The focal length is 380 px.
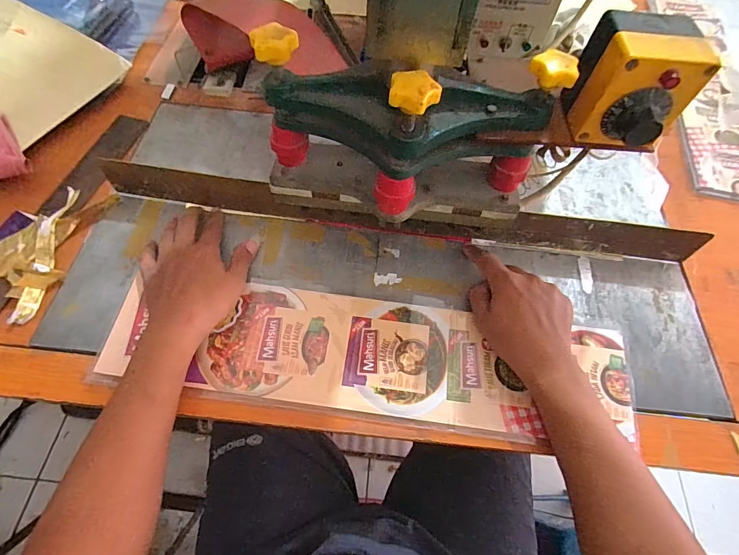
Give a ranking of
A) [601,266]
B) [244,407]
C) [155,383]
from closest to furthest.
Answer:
[155,383], [244,407], [601,266]

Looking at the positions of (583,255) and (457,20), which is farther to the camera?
(583,255)

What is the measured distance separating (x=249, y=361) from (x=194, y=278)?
10.3cm

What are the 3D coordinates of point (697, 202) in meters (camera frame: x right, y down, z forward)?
(0.468, -0.107, 0.542)

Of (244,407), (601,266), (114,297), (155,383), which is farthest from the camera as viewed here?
(601,266)

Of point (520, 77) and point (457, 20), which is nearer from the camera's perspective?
point (457, 20)

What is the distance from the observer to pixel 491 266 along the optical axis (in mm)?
414

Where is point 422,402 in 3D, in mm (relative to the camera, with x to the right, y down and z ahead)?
(54, 128, 389)

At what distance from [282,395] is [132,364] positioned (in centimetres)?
14.2

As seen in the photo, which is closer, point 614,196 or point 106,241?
point 106,241

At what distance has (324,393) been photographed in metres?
0.39

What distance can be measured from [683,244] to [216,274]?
550 mm

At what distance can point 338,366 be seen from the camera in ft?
1.33

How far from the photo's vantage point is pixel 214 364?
400 mm

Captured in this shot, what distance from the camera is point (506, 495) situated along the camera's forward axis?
20.14 inches

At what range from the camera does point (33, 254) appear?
0.45 meters

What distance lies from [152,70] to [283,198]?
42.2 centimetres

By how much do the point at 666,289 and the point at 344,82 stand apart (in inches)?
17.91

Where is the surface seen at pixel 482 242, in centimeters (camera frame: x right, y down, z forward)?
(14.5, -4.4, 48.7)

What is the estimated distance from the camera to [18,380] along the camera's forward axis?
39.1cm

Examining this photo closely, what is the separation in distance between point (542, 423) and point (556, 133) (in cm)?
27.5

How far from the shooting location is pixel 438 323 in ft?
1.40

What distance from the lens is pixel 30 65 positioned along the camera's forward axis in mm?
565
